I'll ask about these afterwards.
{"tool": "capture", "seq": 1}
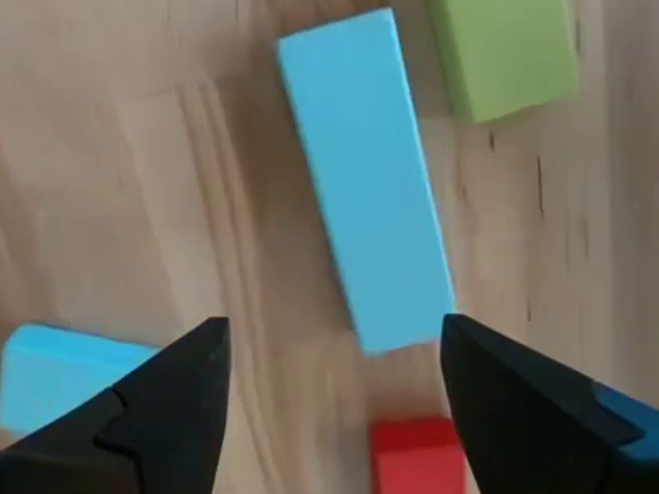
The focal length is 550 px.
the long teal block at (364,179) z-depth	5.6 inches.
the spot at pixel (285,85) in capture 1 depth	5.4 inches.
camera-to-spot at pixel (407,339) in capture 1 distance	6.4 inches.
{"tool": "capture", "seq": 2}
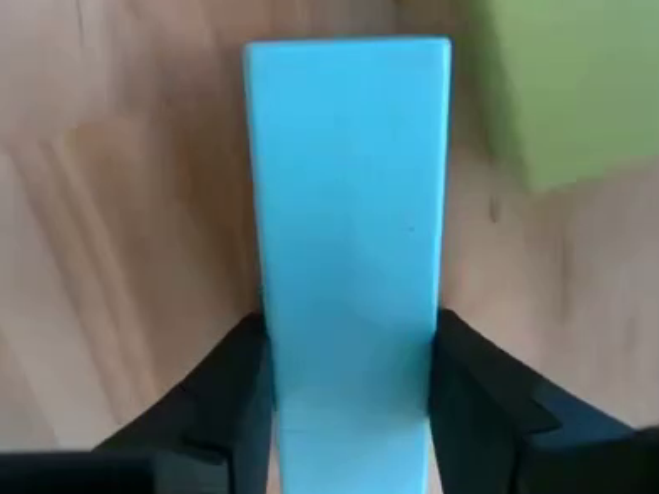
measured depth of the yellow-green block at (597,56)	3.1 inches.
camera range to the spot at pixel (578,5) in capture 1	6.0 inches.
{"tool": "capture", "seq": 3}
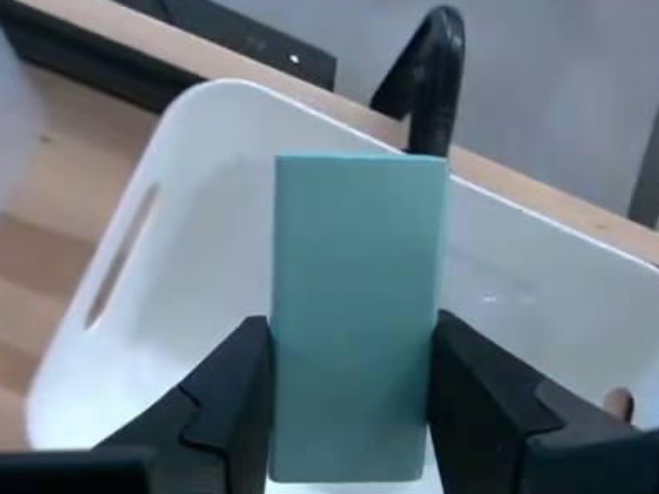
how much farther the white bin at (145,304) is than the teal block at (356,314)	6.0 inches.
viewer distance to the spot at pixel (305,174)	3.6 inches.
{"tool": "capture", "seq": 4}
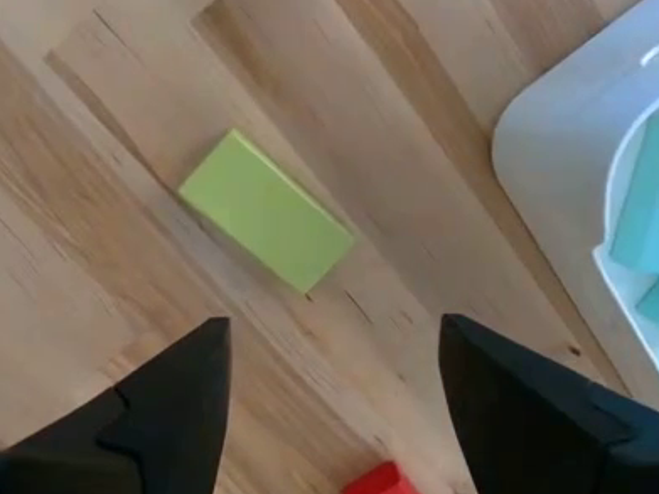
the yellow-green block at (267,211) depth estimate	7.7 inches.
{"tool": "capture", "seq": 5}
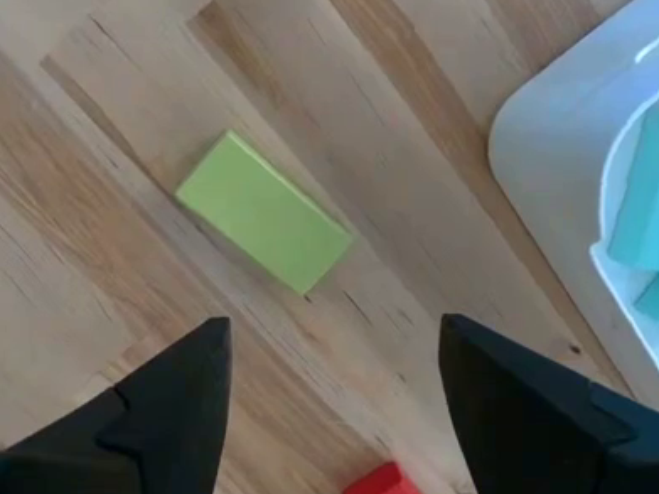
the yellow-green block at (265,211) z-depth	7.7 inches.
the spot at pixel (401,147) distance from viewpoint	8.5 inches.
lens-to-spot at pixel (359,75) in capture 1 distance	5.3 inches.
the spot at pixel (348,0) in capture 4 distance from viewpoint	7.6 inches.
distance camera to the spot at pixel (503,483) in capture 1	3.3 inches.
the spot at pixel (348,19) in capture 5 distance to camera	7.7 inches.
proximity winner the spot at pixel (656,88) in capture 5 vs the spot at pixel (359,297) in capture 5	The spot at pixel (656,88) in capture 5.
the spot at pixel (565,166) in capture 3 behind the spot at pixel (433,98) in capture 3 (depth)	38.5 inches.
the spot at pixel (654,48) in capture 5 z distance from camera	6.4 inches.
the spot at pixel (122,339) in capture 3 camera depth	9.6 inches.
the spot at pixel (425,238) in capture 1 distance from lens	5.9 inches.
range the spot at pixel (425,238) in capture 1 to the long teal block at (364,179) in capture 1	0.9 inches.
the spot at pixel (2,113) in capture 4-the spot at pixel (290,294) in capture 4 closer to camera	The spot at pixel (2,113) in capture 4.
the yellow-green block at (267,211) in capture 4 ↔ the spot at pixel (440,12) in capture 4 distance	3.8 inches.
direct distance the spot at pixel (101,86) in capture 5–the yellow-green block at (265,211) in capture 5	2.9 inches.
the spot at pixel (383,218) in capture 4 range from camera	8.7 inches.
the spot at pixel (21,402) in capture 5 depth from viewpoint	8.5 inches.
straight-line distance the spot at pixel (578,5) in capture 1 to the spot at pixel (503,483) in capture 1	5.0 inches.
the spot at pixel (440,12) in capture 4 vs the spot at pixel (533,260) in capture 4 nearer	The spot at pixel (440,12) in capture 4.
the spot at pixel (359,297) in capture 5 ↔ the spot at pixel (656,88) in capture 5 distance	5.0 inches.
